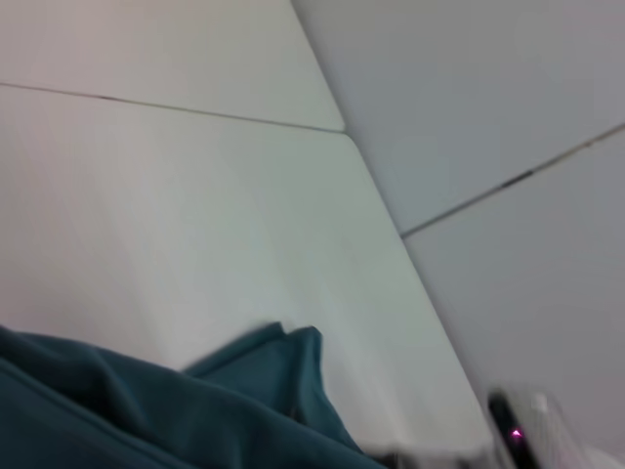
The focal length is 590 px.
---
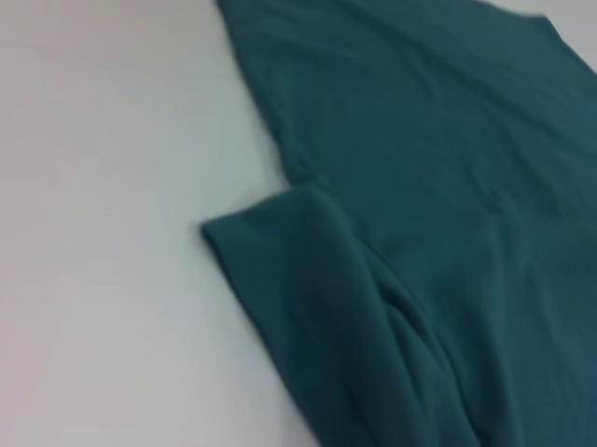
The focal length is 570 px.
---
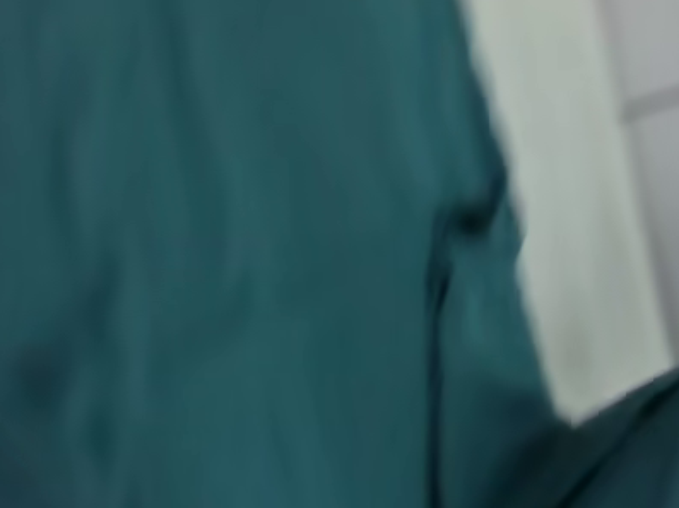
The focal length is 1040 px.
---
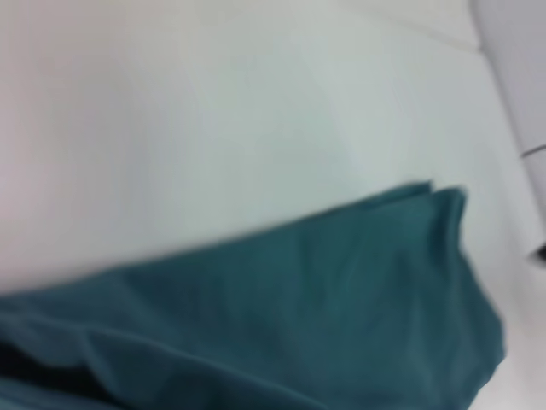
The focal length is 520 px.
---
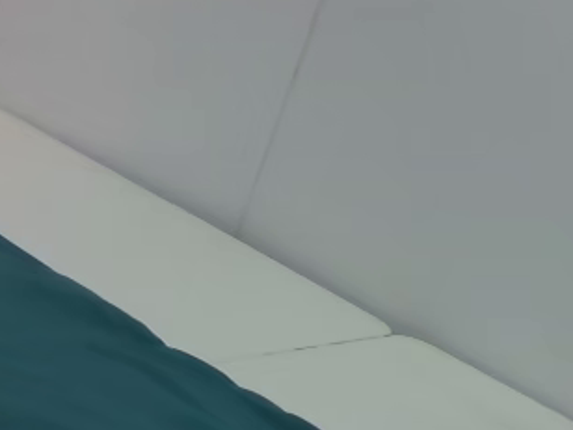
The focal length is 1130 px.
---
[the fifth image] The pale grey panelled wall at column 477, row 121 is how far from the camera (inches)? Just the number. 38
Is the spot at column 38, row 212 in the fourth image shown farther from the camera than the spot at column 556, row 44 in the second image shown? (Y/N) N
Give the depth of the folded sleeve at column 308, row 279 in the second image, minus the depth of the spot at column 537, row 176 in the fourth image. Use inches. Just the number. -21
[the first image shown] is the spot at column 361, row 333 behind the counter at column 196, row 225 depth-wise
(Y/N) Y
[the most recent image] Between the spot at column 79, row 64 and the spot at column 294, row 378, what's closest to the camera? spot at column 294, row 378
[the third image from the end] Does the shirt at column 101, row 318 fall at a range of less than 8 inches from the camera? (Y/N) N
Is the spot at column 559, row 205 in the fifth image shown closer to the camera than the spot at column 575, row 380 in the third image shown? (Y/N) N
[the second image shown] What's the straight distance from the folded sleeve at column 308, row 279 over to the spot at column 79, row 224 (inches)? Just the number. 4
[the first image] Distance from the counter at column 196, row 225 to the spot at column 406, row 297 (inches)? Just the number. 15
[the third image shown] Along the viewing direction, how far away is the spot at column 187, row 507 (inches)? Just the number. 13
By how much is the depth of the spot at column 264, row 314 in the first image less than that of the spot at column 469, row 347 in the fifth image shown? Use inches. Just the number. 17
